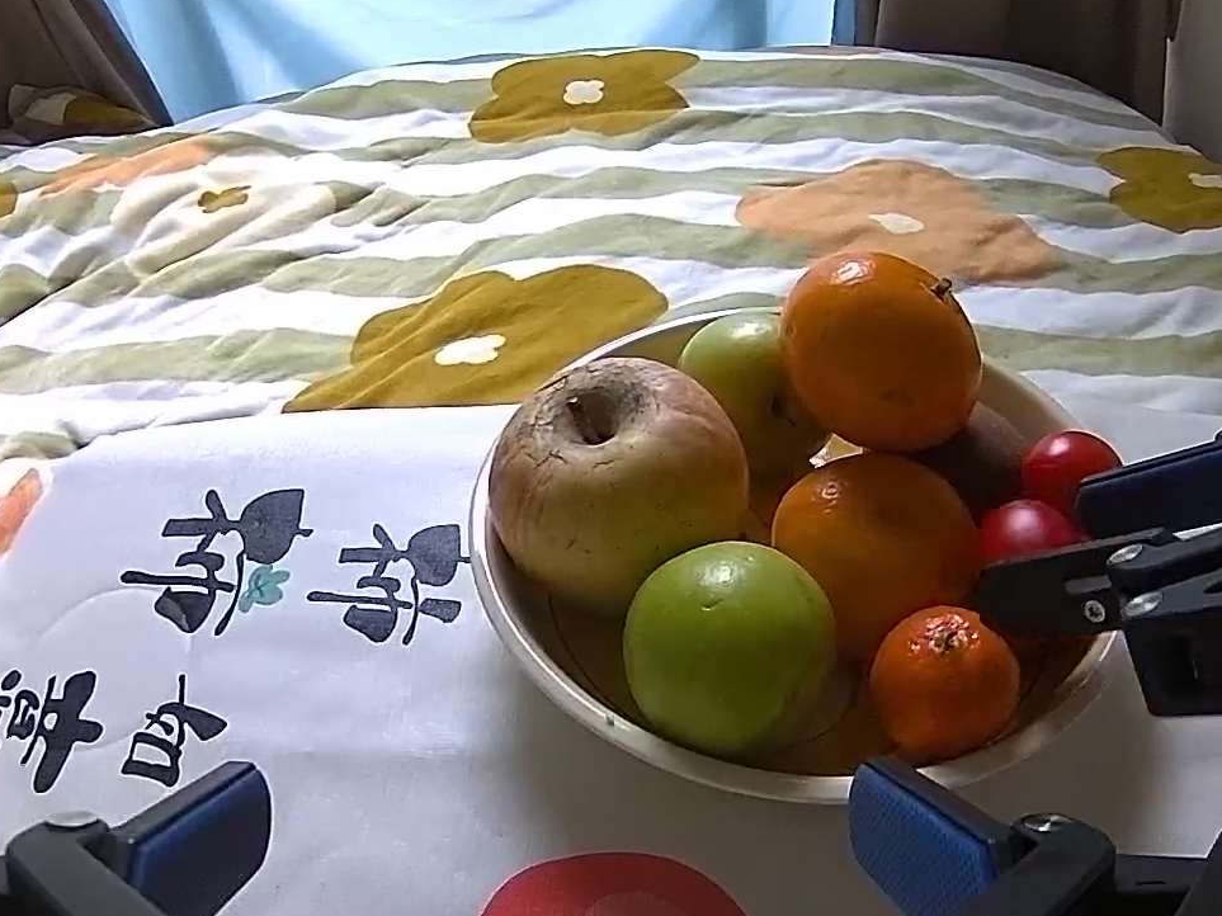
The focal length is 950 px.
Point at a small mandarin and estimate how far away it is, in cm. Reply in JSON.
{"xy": [943, 681], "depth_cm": 20.7}
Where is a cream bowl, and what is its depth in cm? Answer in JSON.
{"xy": [1064, 689], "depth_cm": 21.5}
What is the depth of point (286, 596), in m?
0.311
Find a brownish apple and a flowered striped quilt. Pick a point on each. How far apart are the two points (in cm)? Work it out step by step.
Brownish apple: pixel (621, 480), depth ~ 23.9 cm
Flowered striped quilt: pixel (446, 211), depth ~ 92.1 cm
Gap across the image ~ 36.0 cm
Depth gap = 92.1 - 23.9 = 68.2 cm
Straight-line distance = sqrt(gap across the image**2 + depth gap**2) = sqrt(36.0**2 + 68.2**2) = 77.1 cm
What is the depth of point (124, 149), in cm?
116.0
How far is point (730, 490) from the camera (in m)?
0.248
